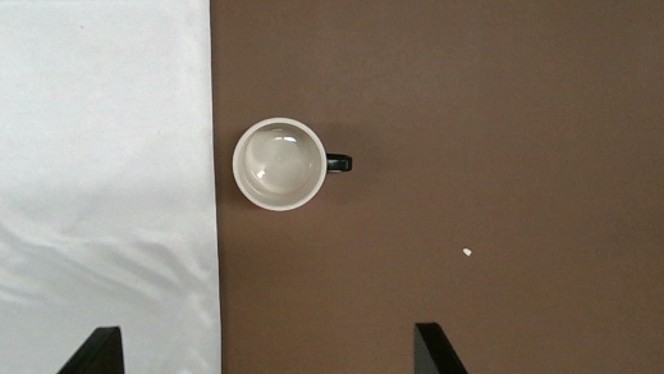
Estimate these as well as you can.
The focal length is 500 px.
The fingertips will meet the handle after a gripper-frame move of 0.055 m to the right, 0.003 m up and 0.393 m forward.
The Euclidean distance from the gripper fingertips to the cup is 0.417 m.
